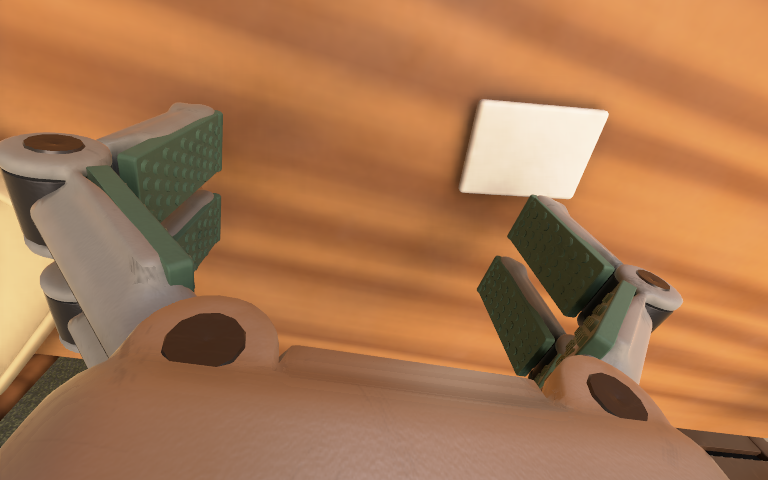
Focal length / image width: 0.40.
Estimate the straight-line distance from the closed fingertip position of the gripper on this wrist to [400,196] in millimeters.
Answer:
32

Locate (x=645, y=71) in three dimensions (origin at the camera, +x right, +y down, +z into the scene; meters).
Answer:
(0.105, -0.068, 0.132)

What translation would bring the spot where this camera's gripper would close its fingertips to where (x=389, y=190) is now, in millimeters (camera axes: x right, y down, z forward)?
(7, -14, 26)

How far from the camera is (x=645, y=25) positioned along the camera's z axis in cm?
12.3

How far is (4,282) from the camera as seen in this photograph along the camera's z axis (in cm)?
16.7

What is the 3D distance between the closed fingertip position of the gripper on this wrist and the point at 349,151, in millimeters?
35

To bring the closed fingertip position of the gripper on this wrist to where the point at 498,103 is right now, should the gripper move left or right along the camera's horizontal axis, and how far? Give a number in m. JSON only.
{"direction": "right", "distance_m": 0.050}

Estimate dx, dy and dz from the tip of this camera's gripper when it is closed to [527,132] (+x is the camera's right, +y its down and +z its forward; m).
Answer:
(0.064, -0.035, 0.006)

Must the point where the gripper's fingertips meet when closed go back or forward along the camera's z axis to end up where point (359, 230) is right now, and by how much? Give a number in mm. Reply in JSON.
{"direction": "forward", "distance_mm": 37}

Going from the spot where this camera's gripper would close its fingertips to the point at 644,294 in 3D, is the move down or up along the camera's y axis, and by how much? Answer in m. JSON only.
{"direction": "down", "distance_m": 0.023}

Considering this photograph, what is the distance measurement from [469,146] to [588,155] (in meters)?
0.05

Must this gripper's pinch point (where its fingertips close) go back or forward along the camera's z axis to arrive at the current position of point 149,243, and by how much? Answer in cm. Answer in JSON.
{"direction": "back", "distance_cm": 8.0}

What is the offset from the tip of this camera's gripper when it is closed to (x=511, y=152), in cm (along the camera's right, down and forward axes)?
(5.9, -2.8, 1.1)

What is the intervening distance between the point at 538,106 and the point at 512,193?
0.124 ft

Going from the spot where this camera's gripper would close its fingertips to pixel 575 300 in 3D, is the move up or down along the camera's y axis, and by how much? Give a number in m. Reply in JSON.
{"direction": "down", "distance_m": 0.027}

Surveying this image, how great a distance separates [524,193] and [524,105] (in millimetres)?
39

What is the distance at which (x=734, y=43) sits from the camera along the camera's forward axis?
128 mm

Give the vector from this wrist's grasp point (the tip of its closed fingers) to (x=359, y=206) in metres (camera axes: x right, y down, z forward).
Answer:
(-0.007, -0.007, 0.030)

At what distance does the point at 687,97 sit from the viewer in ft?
0.45

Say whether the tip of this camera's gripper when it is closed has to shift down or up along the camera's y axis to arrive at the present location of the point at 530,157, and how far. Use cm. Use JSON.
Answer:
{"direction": "up", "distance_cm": 2.6}
